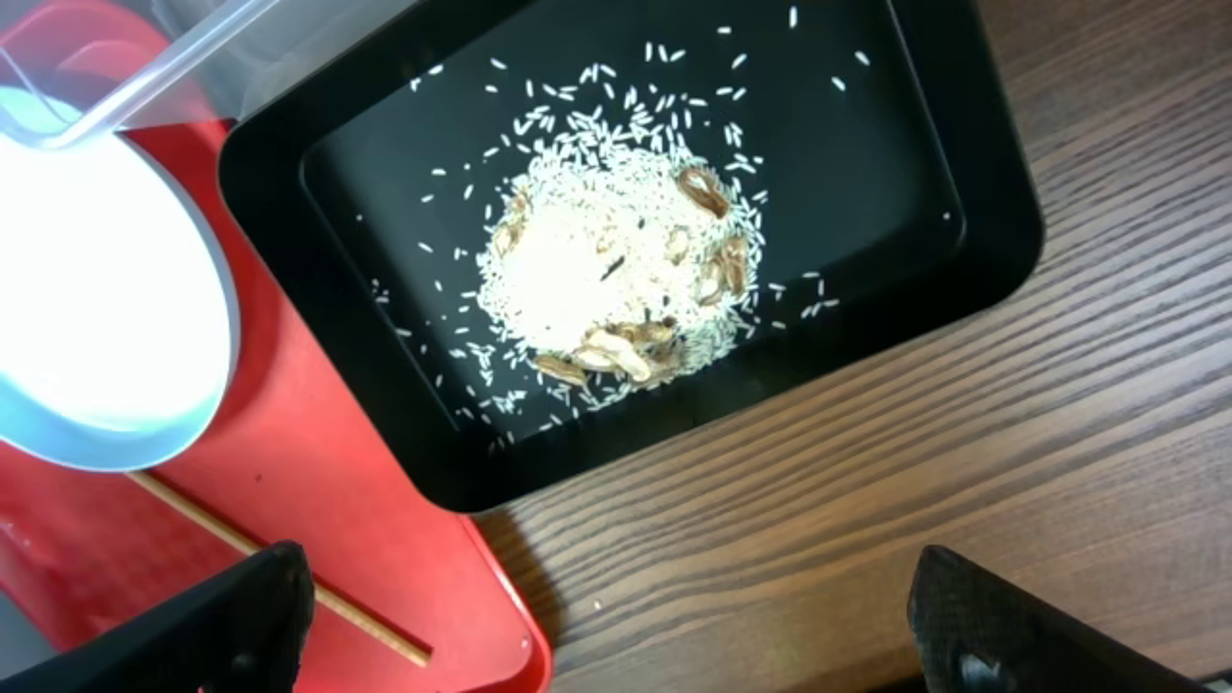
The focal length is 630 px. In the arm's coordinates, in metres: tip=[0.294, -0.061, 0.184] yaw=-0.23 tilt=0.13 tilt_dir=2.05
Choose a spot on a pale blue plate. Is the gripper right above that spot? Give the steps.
Pale blue plate: at (97, 289)
Where the gripper would land: (650, 287)
Gap right in the image ~ -0.272 m
Gap up in the image ~ -0.009 m
Image right, in the arm's axes = (cos(yaw), sin(yaw)) = (cos(-0.23), sin(-0.23)) = (0.974, -0.228)
Image up, in the arm's axes = (-sin(yaw), cos(yaw)) = (0.228, 0.974)
Move = gap right * image right + gap up * image up = -0.272 * (0.974, -0.228) + (-0.009) * (0.228, 0.974) = (-0.267, 0.053) m
Goal = tip + move = (0.294, -0.061) + (-0.267, 0.053) = (0.027, -0.008) m
Length of the move = sqrt((-0.267)**2 + 0.053**2) = 0.272 m
Lined up (within 0.02 m)? 0.272 >= 0.02, so no
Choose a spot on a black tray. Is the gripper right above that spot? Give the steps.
Black tray: at (905, 193)
Where the gripper would land: (650, 287)
Gap right in the image ~ 0.102 m
Gap up in the image ~ 0.040 m
Image right, in the arm's axes = (cos(yaw), sin(yaw)) = (cos(-0.23), sin(-0.23)) = (0.974, -0.228)
Image up, in the arm's axes = (-sin(yaw), cos(yaw)) = (0.228, 0.974)
Move = gap right * image right + gap up * image up = 0.102 * (0.974, -0.228) + 0.040 * (0.228, 0.974) = (0.108, 0.016) m
Goal = tip + move = (0.294, -0.061) + (0.108, 0.016) = (0.402, -0.045) m
Length of the move = sqrt(0.108**2 + 0.016**2) = 0.109 m
Lined up (within 0.02 m)? 0.109 >= 0.02, so no
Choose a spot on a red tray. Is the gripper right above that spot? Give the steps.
Red tray: at (330, 489)
Where the gripper would land: (650, 287)
Gap right in the image ~ -0.169 m
Gap up in the image ~ -0.119 m
Image right, in the arm's axes = (cos(yaw), sin(yaw)) = (cos(-0.23), sin(-0.23)) = (0.974, -0.228)
Image up, in the arm's axes = (-sin(yaw), cos(yaw)) = (0.228, 0.974)
Move = gap right * image right + gap up * image up = -0.169 * (0.974, -0.228) + (-0.119) * (0.228, 0.974) = (-0.192, -0.077) m
Goal = tip + move = (0.294, -0.061) + (-0.192, -0.077) = (0.102, -0.138) m
Length of the move = sqrt((-0.192)**2 + (-0.077)**2) = 0.207 m
Lined up (within 0.02 m)? 0.207 >= 0.02, so no
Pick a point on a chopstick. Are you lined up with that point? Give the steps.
Chopstick: at (370, 622)
Where the gripper would land: (650, 287)
Gap right in the image ~ -0.158 m
Gap up in the image ~ -0.204 m
Image right, in the arm's axes = (cos(yaw), sin(yaw)) = (cos(-0.23), sin(-0.23)) = (0.974, -0.228)
Image up, in the arm's axes = (-sin(yaw), cos(yaw)) = (0.228, 0.974)
Move = gap right * image right + gap up * image up = -0.158 * (0.974, -0.228) + (-0.204) * (0.228, 0.974) = (-0.200, -0.163) m
Goal = tip + move = (0.294, -0.061) + (-0.200, -0.163) = (0.094, -0.224) m
Length of the move = sqrt((-0.200)**2 + (-0.163)**2) = 0.258 m
Lined up (within 0.02 m)? 0.258 >= 0.02, so no
